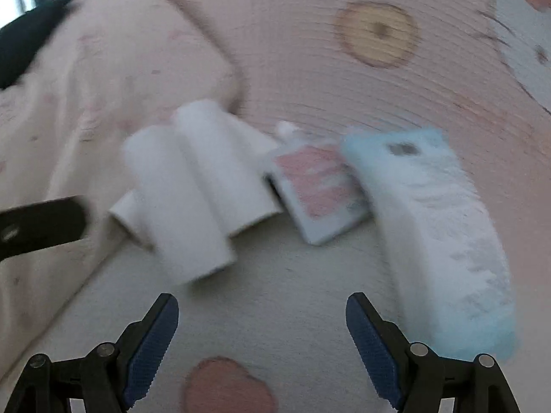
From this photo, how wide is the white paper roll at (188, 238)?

I'd put it at 4.0 centimeters.

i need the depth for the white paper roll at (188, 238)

14.6 centimeters or so.

